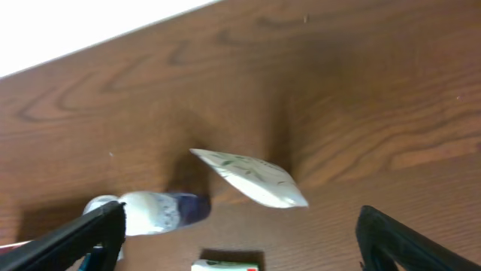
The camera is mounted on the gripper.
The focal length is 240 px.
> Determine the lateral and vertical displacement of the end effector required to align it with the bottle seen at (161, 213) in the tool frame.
82mm to the left / 110mm down.
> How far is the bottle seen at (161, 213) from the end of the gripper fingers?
186mm.
